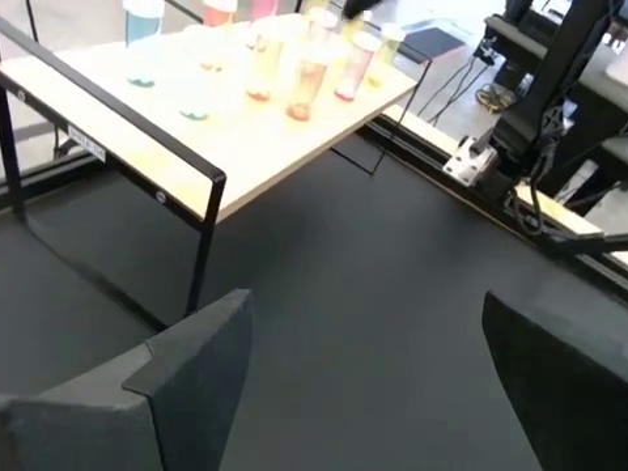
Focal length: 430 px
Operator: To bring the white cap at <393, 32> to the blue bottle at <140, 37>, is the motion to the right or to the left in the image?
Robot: left
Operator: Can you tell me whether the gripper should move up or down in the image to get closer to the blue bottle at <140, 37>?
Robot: up
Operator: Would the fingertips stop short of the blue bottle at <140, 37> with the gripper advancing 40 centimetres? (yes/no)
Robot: no
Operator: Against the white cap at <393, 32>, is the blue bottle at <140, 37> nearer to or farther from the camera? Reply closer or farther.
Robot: closer
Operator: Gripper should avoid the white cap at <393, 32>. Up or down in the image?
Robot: down
